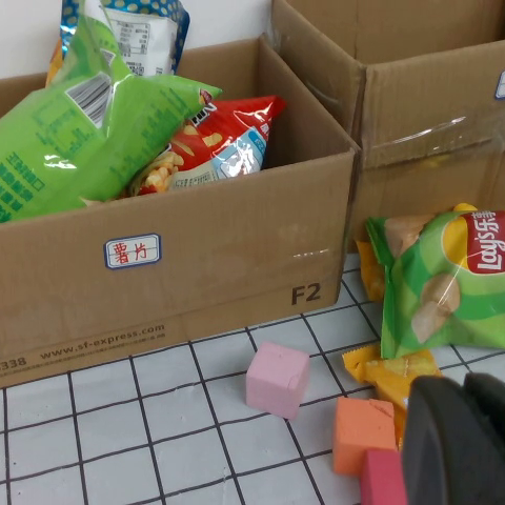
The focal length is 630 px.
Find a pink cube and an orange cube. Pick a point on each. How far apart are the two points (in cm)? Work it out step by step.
Pink cube: pixel (278, 374), depth: about 43.7 cm
Orange cube: pixel (364, 421), depth: about 40.6 cm
Gap in the image plane: about 5.7 cm
Depth gap = 43.7 - 40.6 = 3.1 cm
Distance = sqrt(gap in the image plane^2 + depth gap^2) = sqrt(5.7^2 + 3.1^2) = 6.5 cm
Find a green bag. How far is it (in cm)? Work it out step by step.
Position in the image: (465, 273)
Opposite edges: (456, 212), (465, 344)
Span in pixels = sqrt((465 - 456)^2 + (344 - 212)^2) = 132 px
Real span: about 9.7 cm
Depth = focal length * real span / span in pixels = 630 * 9.7 / 132 = 46.3 cm
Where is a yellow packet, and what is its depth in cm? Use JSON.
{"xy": [392, 376], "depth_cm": 44.4}
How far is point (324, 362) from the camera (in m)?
0.485
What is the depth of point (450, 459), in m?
0.083
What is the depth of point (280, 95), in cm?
54.5
